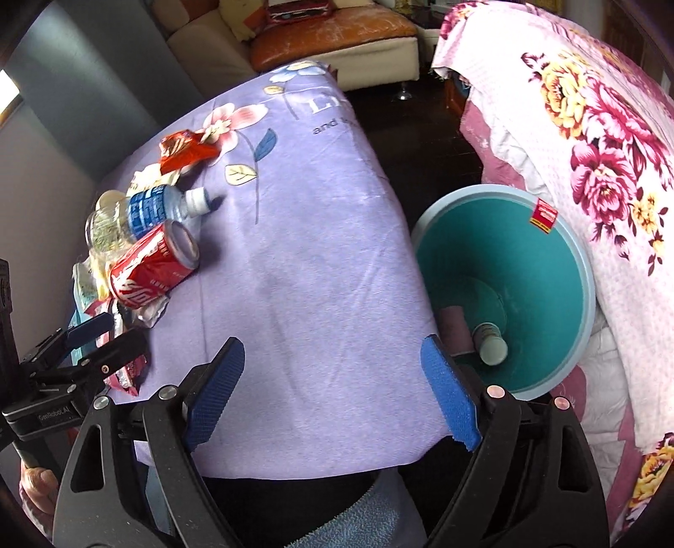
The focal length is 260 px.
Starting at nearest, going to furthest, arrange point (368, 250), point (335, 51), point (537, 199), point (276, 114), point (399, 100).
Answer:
1. point (368, 250)
2. point (537, 199)
3. point (276, 114)
4. point (335, 51)
5. point (399, 100)

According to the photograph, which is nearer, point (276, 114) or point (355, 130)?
point (355, 130)

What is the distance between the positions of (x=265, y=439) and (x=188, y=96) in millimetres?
1001

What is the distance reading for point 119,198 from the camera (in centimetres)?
25.8

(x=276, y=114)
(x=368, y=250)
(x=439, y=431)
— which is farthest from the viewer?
(x=276, y=114)

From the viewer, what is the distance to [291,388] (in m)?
0.174

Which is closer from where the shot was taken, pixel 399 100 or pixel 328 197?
pixel 328 197

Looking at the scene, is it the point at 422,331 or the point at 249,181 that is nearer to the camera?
the point at 422,331

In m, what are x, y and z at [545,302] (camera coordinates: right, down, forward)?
(0.302, 0.044, 0.274)

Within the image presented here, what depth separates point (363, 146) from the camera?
248 mm

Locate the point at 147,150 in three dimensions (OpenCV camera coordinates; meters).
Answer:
(-0.389, -0.254, 0.395)

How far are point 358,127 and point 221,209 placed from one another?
18.5 cm

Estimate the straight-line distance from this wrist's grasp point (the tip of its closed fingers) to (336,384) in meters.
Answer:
0.058

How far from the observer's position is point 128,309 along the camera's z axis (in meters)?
0.213

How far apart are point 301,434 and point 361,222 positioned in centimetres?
17.2

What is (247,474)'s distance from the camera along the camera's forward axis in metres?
0.153

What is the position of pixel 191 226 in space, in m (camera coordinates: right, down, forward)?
(-0.161, -0.052, 0.261)

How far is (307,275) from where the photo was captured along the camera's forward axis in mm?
204

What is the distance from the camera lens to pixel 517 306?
1.157 ft

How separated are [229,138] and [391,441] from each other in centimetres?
38.9

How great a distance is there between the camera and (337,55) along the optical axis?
2.273 feet

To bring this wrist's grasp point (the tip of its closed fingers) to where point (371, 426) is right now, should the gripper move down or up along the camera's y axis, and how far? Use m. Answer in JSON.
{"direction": "down", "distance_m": 0.068}

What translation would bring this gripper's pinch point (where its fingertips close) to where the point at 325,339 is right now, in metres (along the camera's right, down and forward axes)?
(-0.006, 0.012, 0.053)

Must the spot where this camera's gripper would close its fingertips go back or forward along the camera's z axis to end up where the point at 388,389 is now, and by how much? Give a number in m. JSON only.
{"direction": "forward", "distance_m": 0.031}

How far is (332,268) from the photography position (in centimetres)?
20.1

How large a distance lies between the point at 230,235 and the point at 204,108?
34.9 centimetres

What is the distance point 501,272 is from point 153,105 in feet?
2.927
